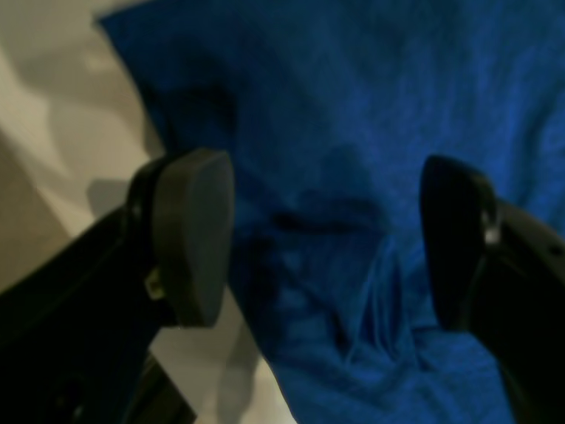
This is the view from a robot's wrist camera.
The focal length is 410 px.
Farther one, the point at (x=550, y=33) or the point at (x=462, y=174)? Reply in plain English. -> It's the point at (x=550, y=33).
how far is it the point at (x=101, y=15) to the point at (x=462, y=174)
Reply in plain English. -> Somewhere around 18.5 centimetres.
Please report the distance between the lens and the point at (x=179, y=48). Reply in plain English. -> Somewhere near 19.5 centimetres.
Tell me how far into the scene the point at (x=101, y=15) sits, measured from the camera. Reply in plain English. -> 19.8 centimetres from the camera.
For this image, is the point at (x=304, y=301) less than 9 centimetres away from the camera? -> no
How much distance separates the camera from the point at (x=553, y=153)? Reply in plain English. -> It's roughly 17.4 centimetres from the lens.
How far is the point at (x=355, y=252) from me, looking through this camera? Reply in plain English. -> The point at (x=355, y=252) sits about 19.2 centimetres away.
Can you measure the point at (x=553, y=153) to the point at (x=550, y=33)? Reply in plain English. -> 5.2 centimetres or so.
